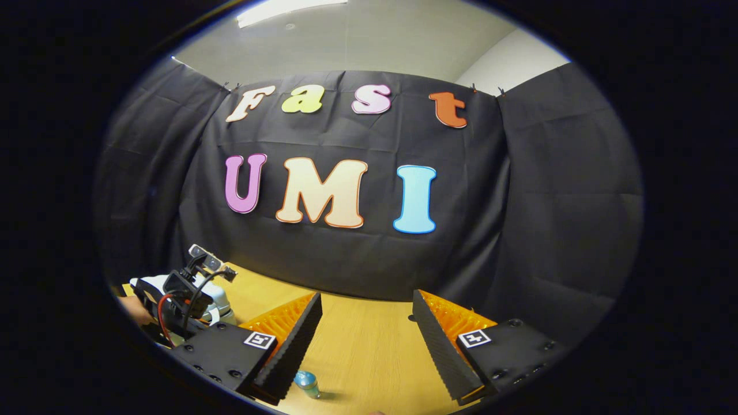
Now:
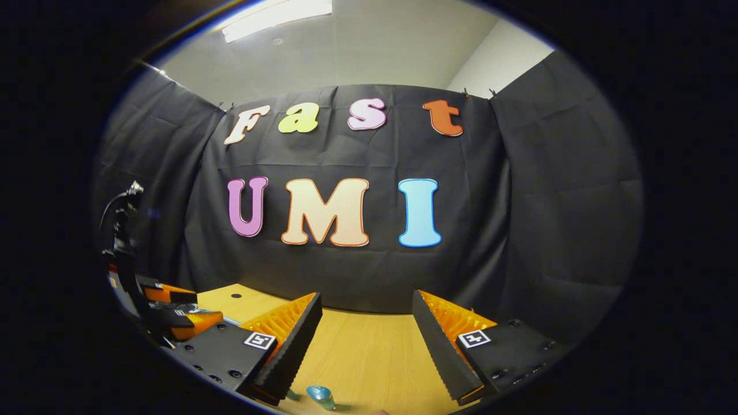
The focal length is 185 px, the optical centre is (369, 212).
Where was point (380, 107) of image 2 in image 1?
[386, 93]
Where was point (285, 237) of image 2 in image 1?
[279, 215]
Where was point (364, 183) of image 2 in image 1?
[363, 166]
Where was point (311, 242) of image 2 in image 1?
[305, 221]
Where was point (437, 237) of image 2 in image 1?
[431, 225]
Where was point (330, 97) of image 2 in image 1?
[337, 81]
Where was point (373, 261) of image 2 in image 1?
[366, 245]
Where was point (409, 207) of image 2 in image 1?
[406, 193]
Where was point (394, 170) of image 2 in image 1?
[394, 156]
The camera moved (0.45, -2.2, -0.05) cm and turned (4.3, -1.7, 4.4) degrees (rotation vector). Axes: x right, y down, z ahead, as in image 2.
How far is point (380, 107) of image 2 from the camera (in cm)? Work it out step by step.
In image 1: (386, 93)
Lens distortion: too large to triangulate
Depth by eye ~ 82.9 cm
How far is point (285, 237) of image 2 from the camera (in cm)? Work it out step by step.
In image 1: (279, 215)
Lens distortion: too large to triangulate
Depth by eye ~ 72.8 cm
